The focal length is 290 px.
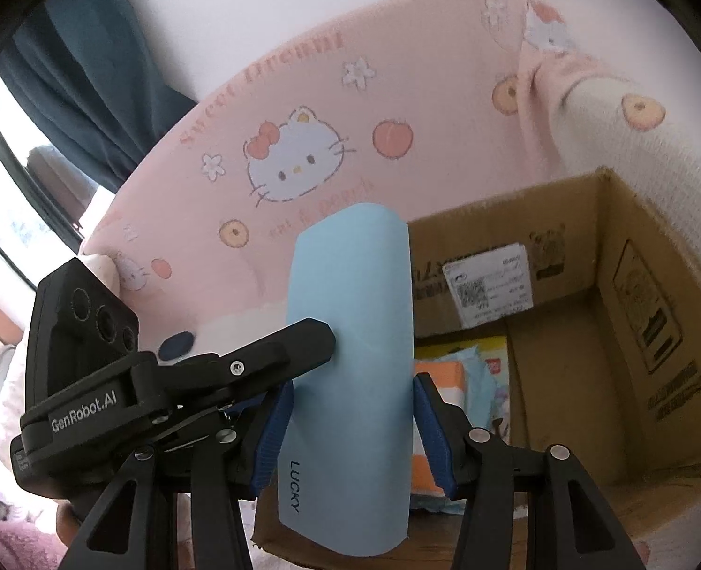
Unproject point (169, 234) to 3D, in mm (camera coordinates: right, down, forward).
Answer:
(-427, -127, 579)

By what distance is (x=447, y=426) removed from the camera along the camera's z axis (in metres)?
0.080

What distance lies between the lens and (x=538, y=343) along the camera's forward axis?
0.280 meters

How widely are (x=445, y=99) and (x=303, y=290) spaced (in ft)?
1.363

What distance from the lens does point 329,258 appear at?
0.138 metres

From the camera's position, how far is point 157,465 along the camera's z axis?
0.058m

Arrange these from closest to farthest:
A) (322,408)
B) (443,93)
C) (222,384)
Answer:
(222,384)
(322,408)
(443,93)

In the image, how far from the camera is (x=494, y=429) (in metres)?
0.231

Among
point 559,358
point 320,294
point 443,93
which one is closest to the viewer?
point 320,294

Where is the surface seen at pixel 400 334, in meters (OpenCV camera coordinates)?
(0.020, 0.020, 0.116)

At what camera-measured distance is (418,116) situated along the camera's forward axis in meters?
0.401

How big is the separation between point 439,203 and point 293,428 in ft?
1.470

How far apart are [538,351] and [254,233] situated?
20.67 inches

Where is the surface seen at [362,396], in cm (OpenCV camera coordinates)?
(0.5, 4.2, 10.4)

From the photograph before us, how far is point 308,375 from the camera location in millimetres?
120

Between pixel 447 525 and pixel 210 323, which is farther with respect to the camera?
pixel 210 323

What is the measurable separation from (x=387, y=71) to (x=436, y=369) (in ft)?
1.418

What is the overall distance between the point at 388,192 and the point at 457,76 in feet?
0.785

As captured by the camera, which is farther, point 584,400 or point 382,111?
point 382,111

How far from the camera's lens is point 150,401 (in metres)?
0.065

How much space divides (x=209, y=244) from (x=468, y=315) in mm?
542

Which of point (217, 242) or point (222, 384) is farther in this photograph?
point (217, 242)

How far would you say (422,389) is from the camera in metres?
0.102
